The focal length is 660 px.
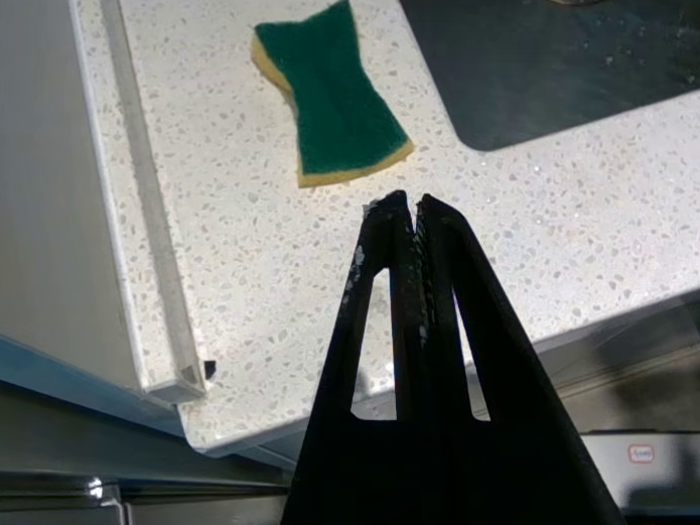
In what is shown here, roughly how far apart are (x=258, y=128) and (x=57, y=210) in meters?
0.120

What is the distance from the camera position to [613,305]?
28.4cm

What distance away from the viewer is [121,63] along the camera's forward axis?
0.320 m

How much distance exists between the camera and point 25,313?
18.5 cm

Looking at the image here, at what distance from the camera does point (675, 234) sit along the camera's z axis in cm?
29.3

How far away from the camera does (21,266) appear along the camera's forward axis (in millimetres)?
191

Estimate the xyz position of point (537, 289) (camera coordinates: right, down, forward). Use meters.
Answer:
(0.082, 0.012, 0.287)

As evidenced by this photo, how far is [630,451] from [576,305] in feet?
2.035

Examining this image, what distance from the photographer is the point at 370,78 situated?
0.331 metres

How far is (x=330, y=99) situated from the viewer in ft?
1.059

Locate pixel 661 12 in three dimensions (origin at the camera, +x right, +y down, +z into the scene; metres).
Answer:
(0.280, -0.225, 0.580)

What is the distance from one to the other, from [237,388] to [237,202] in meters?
0.087

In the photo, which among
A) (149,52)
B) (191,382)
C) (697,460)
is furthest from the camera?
(697,460)

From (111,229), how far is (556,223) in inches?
7.64

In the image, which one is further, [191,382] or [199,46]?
[199,46]

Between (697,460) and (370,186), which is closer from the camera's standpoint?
(370,186)

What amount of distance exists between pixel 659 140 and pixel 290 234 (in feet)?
0.589

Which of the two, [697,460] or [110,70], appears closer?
[110,70]

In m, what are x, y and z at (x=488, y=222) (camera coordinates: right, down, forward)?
(0.064, -0.018, 0.299)

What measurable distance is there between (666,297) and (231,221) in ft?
0.648

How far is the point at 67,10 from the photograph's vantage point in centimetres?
31.7

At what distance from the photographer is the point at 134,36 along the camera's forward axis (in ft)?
1.122

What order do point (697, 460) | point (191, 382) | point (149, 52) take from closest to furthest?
point (191, 382), point (149, 52), point (697, 460)
